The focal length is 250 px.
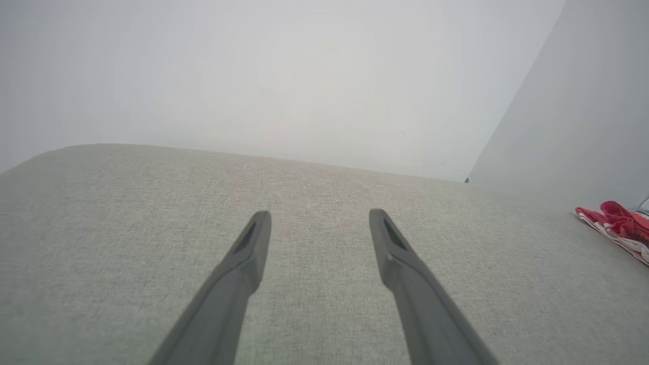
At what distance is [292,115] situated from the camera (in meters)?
0.551

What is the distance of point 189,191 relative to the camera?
266 mm

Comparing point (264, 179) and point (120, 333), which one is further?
point (264, 179)

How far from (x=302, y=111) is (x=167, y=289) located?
0.442 metres

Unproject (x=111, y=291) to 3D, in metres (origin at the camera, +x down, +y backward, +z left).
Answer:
(0.080, -0.164, 0.147)

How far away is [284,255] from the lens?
0.703 feet

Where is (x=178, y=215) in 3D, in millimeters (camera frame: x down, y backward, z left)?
(38, -233, 138)

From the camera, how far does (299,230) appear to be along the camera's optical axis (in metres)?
0.242

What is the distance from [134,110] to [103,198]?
0.348m

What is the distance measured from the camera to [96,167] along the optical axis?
283 mm

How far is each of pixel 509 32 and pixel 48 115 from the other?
97.7 centimetres

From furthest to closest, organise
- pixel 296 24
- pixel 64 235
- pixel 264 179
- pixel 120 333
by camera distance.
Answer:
pixel 296 24 > pixel 264 179 > pixel 64 235 > pixel 120 333

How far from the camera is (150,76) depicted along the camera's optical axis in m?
0.471

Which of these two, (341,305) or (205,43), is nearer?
(341,305)

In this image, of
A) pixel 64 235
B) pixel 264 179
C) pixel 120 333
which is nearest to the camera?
pixel 120 333

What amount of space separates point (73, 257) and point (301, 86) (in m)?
0.446

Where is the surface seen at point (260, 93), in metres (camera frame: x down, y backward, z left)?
(-0.171, -0.516, 0.133)

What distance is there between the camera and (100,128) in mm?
505

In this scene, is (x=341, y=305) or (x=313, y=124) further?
(x=313, y=124)

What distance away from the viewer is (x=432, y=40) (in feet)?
1.640

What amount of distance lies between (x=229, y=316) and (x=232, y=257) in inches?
0.71

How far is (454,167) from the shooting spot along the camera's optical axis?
0.693m

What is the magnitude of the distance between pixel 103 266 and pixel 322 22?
47.7cm
